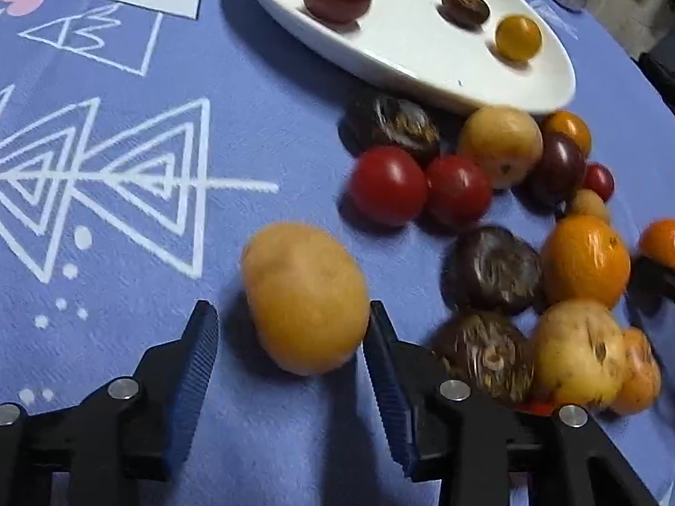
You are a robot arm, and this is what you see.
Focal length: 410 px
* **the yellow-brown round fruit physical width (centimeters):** 3.2
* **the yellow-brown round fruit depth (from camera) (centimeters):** 9.8
